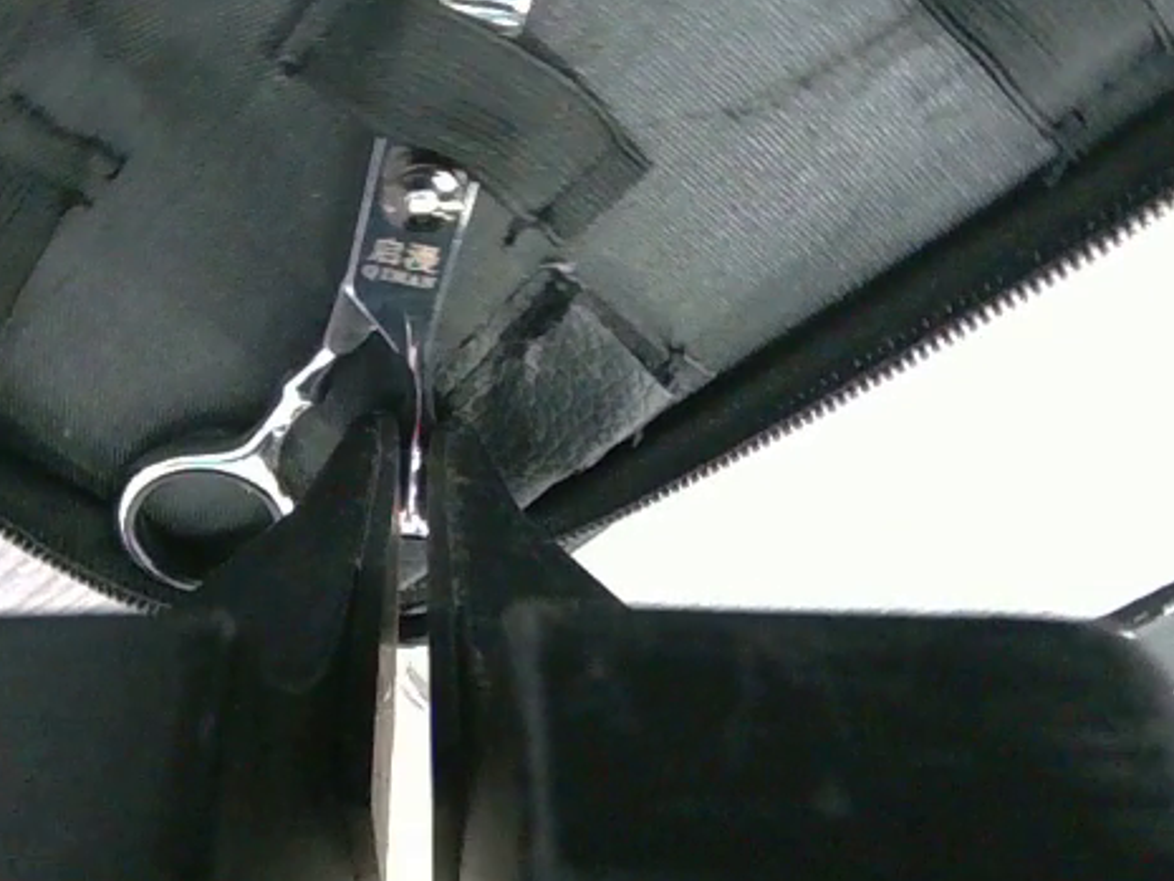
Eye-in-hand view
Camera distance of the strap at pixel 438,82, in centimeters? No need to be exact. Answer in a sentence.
The estimated depth of the strap at pixel 438,82 from the camera is 12 cm.
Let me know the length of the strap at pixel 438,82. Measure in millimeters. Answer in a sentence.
Physically, the strap at pixel 438,82 is about 43 mm in length.
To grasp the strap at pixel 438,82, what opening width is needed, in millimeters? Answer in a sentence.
Measured across, the strap at pixel 438,82 comes to 15 mm.
